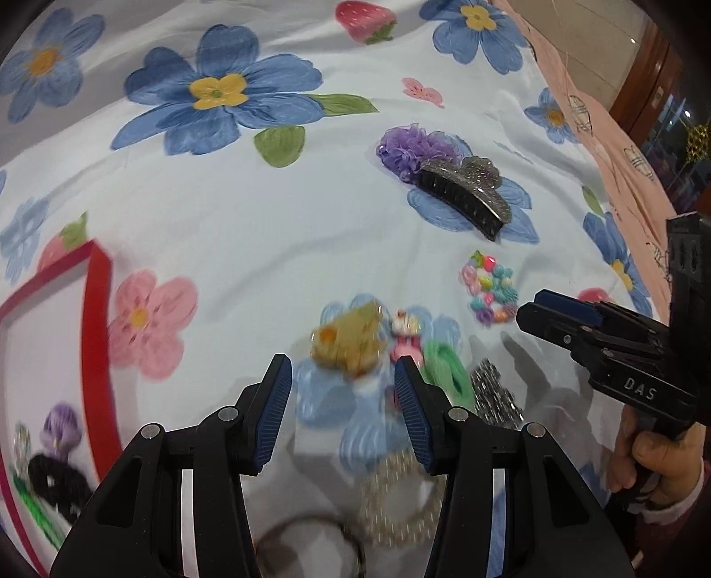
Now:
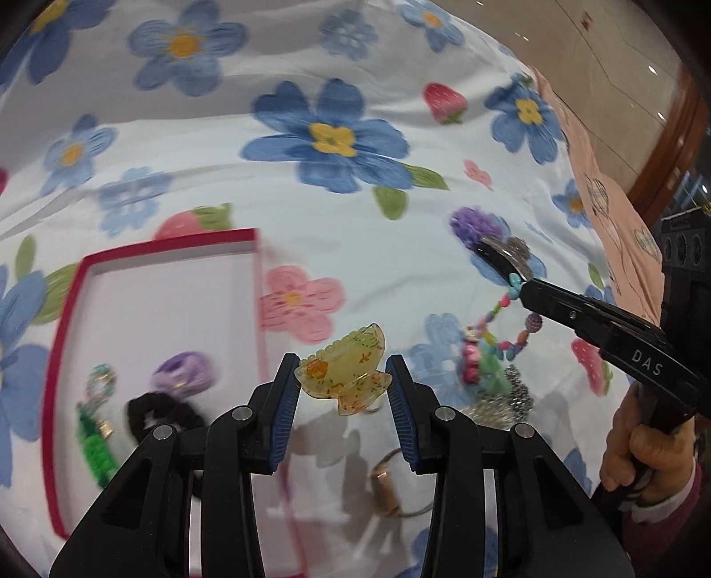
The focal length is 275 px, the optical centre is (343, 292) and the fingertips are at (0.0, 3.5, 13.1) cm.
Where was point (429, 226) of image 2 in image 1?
[341, 163]
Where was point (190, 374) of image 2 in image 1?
[58, 429]
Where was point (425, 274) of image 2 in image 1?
[325, 235]
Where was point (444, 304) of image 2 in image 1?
[357, 280]
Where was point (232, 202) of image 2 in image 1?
[88, 209]
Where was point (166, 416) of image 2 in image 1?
[58, 476]
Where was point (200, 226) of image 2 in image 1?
[64, 248]
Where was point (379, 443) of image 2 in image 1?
[258, 509]
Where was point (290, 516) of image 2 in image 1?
out of view
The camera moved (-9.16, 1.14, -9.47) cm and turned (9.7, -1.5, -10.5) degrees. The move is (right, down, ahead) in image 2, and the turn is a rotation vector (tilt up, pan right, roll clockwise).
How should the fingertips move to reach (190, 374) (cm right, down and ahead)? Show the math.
Same point in image 1: (58, 429)
Lens distortion: too large to triangulate
Estimated depth ≈ 17.1 cm
Right of the camera ≈ -11.1 cm
Down from the camera ≈ 5.9 cm
Offset = (right, down, depth) − fingertips = (-11.1, 5.9, 17.1) − (0.0, 3.5, 13.1) = (-11.1, 2.4, 4.0) cm
Would closing now pinch that exact spot? no
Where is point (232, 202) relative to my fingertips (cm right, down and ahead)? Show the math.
Same point in image 1: (88, 209)
Lens distortion: too large to triangulate
Estimated depth ≈ 28.2 cm
Right of the camera ≈ -12.6 cm
Down from the camera ≈ -10.2 cm
Offset = (right, down, depth) − fingertips = (-12.6, -10.2, 28.2) − (0.0, 3.5, 13.1) = (-12.6, -13.7, 15.1) cm
Would closing now pinch that exact spot? no
